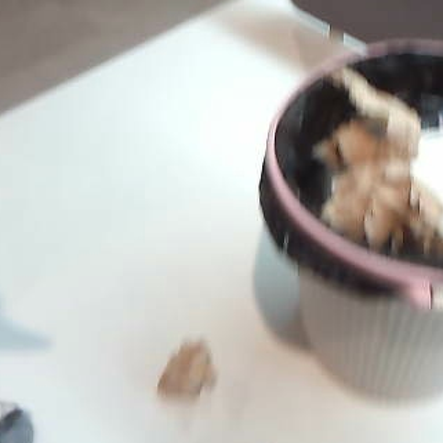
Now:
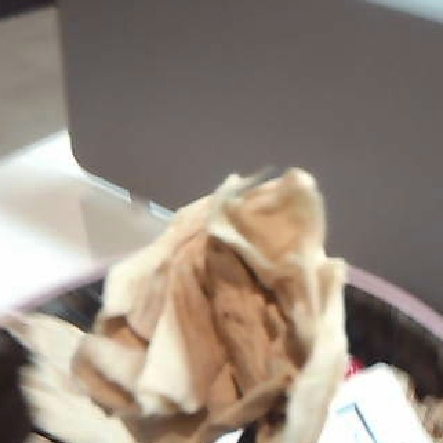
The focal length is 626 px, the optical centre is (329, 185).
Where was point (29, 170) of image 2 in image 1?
[254, 8]
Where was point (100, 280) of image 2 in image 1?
[365, 58]
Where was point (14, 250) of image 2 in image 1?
[253, 64]
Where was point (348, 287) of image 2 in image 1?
out of view
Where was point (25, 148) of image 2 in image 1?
out of view
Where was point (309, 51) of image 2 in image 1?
out of view
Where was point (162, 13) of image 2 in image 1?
out of view
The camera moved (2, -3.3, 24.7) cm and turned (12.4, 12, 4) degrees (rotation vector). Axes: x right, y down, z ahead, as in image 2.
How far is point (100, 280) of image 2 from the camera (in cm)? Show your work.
In image 1: (365, 58)
Lens distortion: small
Corrected for the turn = (365, 58) rotated by (-12.4, -12, -4) degrees = (229, 197)
Disparity in x = 229 − 100 = 129 px
Pixels from centre = 229 − 329 = -100 px
Depth = (focal length × move right − pixels from centre × move ahead) / disparity = (626 × 2 − (-100) × 24.7) / 129 = (1252 − (-2470)) / 129 = 3722 / 129 = 28.9 cm
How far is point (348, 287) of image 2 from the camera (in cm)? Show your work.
In image 1: out of view, so can't triangulate
Depth by eye ≈ 30.6 cm
